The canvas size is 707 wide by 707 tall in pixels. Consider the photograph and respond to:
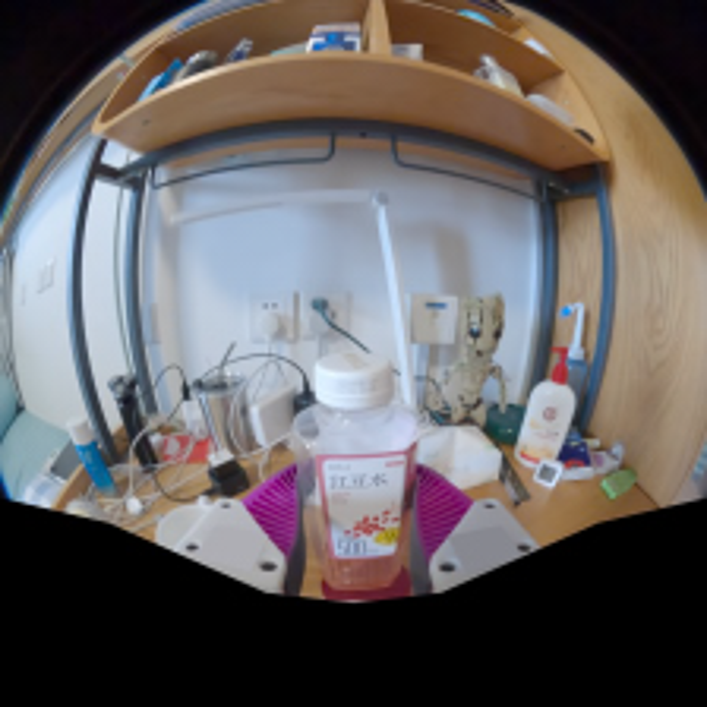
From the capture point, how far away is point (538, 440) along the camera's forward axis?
321mm

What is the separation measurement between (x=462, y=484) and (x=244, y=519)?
0.32m

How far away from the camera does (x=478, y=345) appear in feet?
1.16

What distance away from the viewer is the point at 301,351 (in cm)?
48.0

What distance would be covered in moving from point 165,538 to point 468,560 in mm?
225

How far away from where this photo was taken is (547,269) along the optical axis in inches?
17.69

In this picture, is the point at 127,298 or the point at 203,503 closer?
the point at 203,503

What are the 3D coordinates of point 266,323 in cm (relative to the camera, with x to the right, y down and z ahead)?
(-14.8, -4.9, 45.0)

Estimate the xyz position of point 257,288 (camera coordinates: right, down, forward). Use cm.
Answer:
(-16.7, -10.9, 44.5)

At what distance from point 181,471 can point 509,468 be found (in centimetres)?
50.2

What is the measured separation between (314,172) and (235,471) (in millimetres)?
486

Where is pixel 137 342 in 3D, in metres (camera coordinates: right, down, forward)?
(-0.417, -0.019, 0.406)

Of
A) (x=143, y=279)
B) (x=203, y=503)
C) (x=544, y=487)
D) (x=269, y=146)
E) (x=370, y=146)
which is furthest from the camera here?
(x=143, y=279)

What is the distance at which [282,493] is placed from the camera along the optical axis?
0.356 feet

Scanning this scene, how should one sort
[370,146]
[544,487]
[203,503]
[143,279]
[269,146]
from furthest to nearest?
1. [143,279]
2. [370,146]
3. [269,146]
4. [544,487]
5. [203,503]

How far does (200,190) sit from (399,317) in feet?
1.42

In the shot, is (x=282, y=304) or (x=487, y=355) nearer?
(x=487, y=355)

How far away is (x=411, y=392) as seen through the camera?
1.485 feet

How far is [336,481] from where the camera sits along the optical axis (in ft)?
0.34

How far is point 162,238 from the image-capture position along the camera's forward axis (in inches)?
15.69

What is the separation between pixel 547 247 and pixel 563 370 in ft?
1.00

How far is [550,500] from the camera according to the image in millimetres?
263
